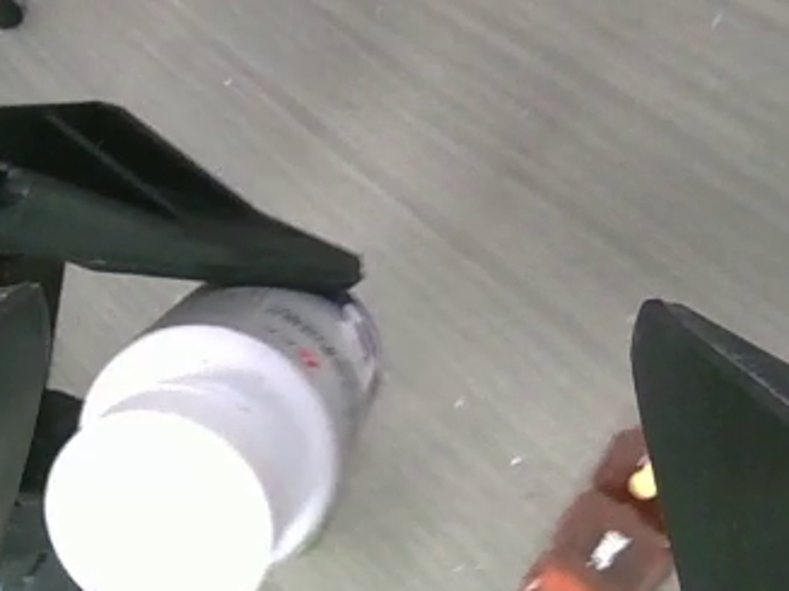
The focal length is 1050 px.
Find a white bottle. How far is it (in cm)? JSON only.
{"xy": [199, 469], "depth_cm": 16.9}
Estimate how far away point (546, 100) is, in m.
0.44
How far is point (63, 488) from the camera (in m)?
0.18
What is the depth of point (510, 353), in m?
0.44
